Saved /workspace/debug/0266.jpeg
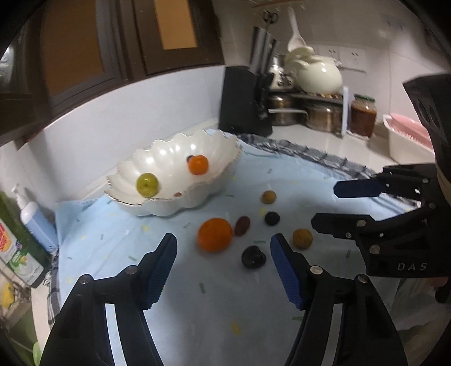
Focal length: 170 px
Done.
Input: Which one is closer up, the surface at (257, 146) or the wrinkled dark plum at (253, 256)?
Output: Between the surface at (257, 146) and the wrinkled dark plum at (253, 256), the lens is nearest to the wrinkled dark plum at (253, 256).
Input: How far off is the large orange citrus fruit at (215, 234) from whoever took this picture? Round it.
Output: As far as I can tell, the large orange citrus fruit at (215, 234) is 21 cm from the camera.
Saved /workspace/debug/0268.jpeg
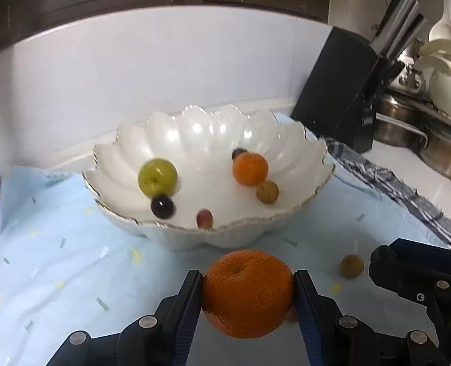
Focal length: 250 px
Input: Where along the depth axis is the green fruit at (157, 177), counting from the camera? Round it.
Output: The green fruit at (157, 177) has a depth from the camera of 27 cm.
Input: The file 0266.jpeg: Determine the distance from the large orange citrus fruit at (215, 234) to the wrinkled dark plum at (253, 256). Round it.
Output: In the real scene, the large orange citrus fruit at (215, 234) and the wrinkled dark plum at (253, 256) are separated by 5 cm, point to point.
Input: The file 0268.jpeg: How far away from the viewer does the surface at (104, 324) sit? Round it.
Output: The surface at (104, 324) sits 16 cm from the camera.
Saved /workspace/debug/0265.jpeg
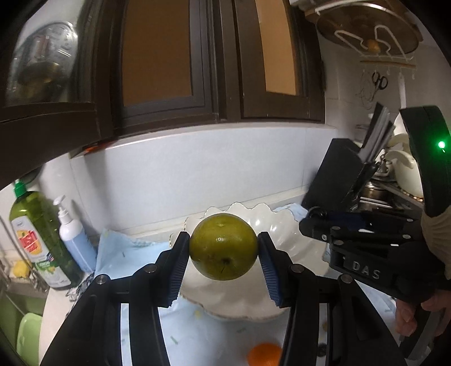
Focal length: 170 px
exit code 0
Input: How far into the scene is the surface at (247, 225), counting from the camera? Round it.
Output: The range from the camera to the surface at (247, 225) is 11 cm.
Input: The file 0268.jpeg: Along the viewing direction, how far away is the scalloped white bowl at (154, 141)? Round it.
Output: Along the camera's viewing axis, the scalloped white bowl at (154, 141) is 36 cm out.
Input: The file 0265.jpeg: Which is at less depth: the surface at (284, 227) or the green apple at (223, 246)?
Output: Of the surface at (284, 227) and the green apple at (223, 246), the shallower in depth is the green apple at (223, 246).
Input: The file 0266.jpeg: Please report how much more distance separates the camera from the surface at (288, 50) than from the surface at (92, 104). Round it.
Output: Measured from the camera, the surface at (288, 50) sits behind the surface at (92, 104) by 15 cm.
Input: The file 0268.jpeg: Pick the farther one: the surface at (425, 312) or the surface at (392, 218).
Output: In terms of distance to the camera, between the surface at (425, 312) and the surface at (392, 218) the larger belongs to the surface at (392, 218).
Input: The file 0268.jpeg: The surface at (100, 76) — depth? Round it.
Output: As far as I can tell, the surface at (100, 76) is 30 cm from the camera.
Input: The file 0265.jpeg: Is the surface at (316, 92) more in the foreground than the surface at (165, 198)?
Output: No.
